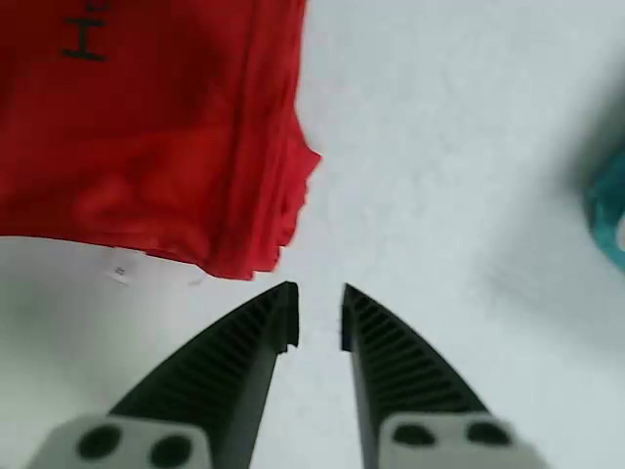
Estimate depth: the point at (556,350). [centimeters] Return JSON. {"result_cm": 26}
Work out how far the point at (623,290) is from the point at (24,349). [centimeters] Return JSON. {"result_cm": 33}
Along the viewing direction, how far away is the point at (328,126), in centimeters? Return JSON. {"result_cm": 22}
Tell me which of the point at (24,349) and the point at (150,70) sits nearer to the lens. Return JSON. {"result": "point at (150,70)"}
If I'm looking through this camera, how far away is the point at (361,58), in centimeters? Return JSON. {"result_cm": 22}
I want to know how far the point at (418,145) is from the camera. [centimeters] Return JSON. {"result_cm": 23}
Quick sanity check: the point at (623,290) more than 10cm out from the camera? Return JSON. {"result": true}
